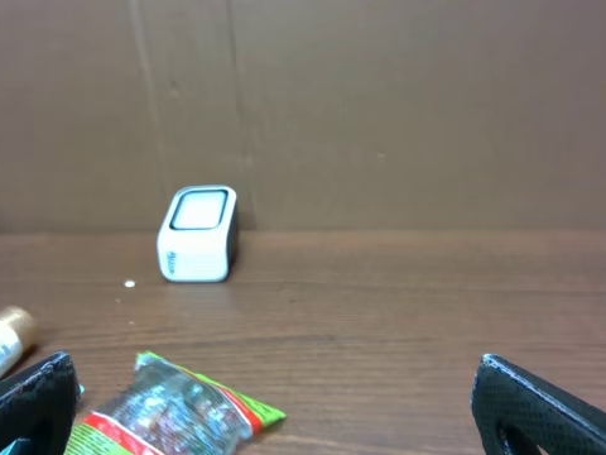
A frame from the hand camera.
- Tell me the distance from the viewpoint to point <578, 158>. (Unit: centimetres) Digits only.
= 56.0
- Quick one: depth of point <143, 190>? (Unit: centimetres) Digits only.
= 66.0
- What's the camera depth reading for point <452, 273>? (Unit: centimetres) Digits only.
= 50.5
- how far away is point <308, 153> from the camera in this shot
(Unit: centimetres) Digits only.
= 60.3
- Camera-to-point <548, 151> range? (Unit: centimetres) Digits only.
= 56.2
- Work out how far point <268, 283> is from the camera's viewpoint. (Unit: centimetres) Digits only.
= 50.7
